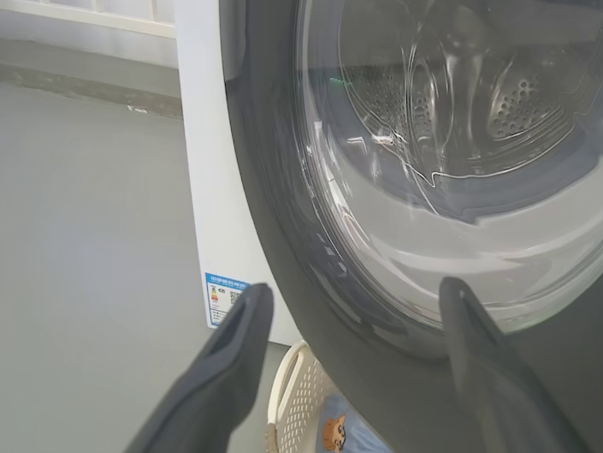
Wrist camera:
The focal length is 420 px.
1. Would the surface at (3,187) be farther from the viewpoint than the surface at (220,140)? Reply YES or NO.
YES
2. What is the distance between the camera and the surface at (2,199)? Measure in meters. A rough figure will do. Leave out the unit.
0.93
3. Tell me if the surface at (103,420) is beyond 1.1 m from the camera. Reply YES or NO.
NO
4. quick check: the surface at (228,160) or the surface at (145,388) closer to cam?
surface at (228,160)
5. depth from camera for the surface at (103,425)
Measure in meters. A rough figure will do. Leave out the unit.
0.56
